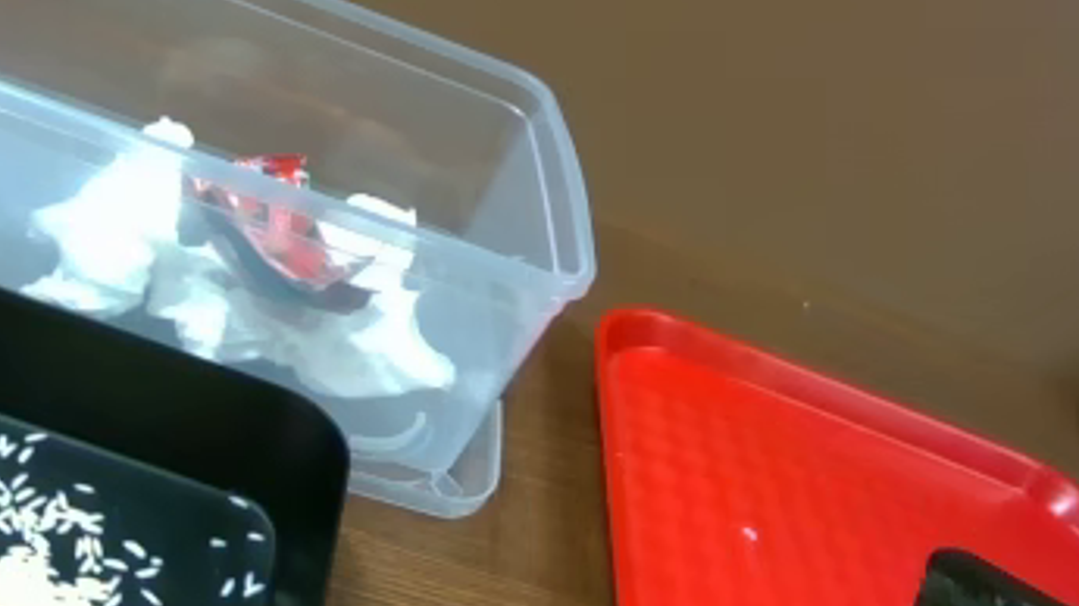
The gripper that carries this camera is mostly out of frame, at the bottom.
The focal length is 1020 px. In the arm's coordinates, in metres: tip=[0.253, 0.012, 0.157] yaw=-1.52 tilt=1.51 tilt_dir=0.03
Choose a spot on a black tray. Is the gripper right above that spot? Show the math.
Black tray: at (54, 382)
Going straight down, the gripper lands: below the picture
Gap right in the picture ≈ -0.064 m
Gap up in the picture ≈ 0.184 m
Picture right, in the arm's axes = (cos(yaw), sin(yaw)) = (cos(-1.52), sin(-1.52)) = (0.051, -0.999)
Picture up, in the arm's axes = (-sin(yaw), cos(yaw)) = (0.999, 0.051)
Move = gap right * picture right + gap up * picture up = -0.064 * (0.051, -0.999) + 0.184 * (0.999, 0.051) = (0.181, 0.073) m
New position = tip + move = (0.253, 0.012) + (0.181, 0.073) = (0.434, 0.085) m
Length of the move = sqrt(0.181^2 + 0.073^2) = 0.195 m
Lined up (within 0.02 m)? 0.195 >= 0.02, so no
